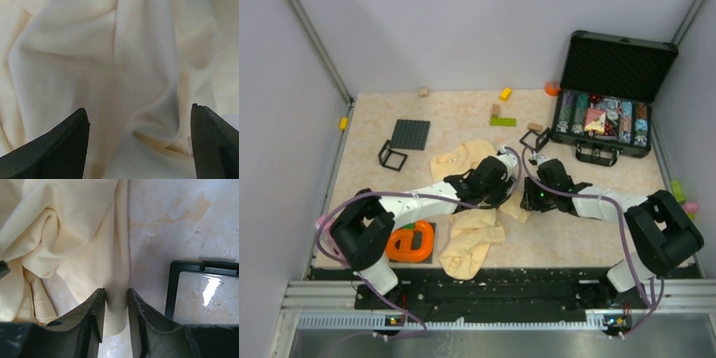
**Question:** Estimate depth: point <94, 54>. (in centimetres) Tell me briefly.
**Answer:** The distance between the lens and point <94, 54> is 16.4 cm.

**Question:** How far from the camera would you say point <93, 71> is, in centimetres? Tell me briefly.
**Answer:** Looking through the camera, point <93, 71> is about 16.4 cm away.

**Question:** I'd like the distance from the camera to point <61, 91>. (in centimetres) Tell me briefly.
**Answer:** From the viewpoint of this photo, point <61, 91> is 15.8 cm away.

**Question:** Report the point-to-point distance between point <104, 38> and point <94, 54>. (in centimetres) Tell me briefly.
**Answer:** As the crow flies, point <104, 38> to point <94, 54> is 1.0 cm.

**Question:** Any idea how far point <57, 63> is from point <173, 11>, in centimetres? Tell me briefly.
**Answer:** The distance from point <57, 63> to point <173, 11> is 6.6 cm.

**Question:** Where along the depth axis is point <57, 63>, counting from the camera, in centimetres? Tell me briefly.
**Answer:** From the lens, point <57, 63> is about 16.0 cm away.

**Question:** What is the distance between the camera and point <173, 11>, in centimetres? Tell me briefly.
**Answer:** The z-distance from the camera to point <173, 11> is 16.0 cm.

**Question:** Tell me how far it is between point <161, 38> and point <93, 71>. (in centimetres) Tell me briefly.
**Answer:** A string stretched from point <161, 38> to point <93, 71> would measure 4.1 cm.

